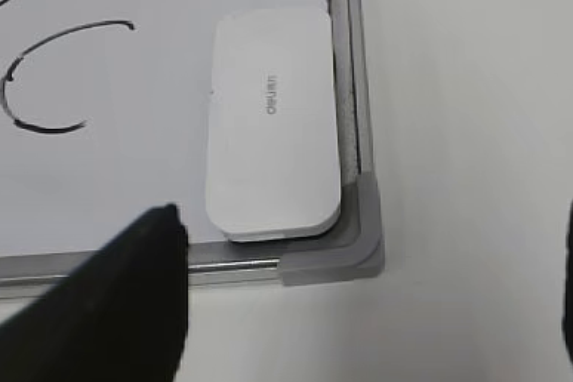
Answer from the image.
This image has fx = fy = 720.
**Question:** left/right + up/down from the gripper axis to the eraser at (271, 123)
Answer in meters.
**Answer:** 0.045 m to the left, then 0.079 m down.

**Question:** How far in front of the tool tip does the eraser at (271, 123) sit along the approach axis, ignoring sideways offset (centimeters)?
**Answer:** 20.9 cm.

